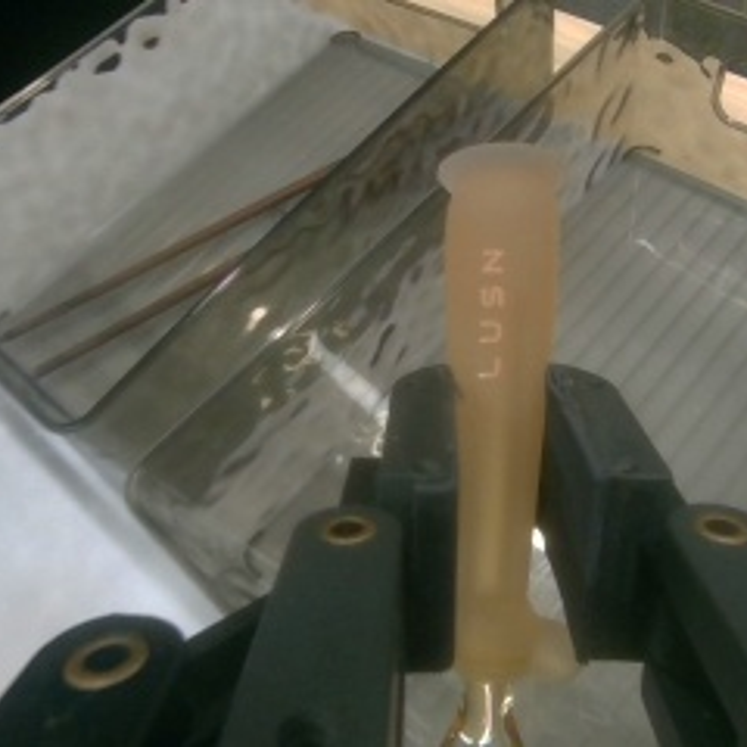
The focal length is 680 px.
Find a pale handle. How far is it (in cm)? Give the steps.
Position in the image: (499, 178)
Edge pixels: (499, 144), (499, 676)
Apparent size = 676 − 144 = 532 px
Physical size ≈ 6.8 cm
Depth = focal length × physical size / apparent size = 680 × 6.8 / 532 = 8.7 cm
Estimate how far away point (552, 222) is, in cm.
8.6
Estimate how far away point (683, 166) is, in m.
0.307
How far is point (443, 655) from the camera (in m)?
0.074
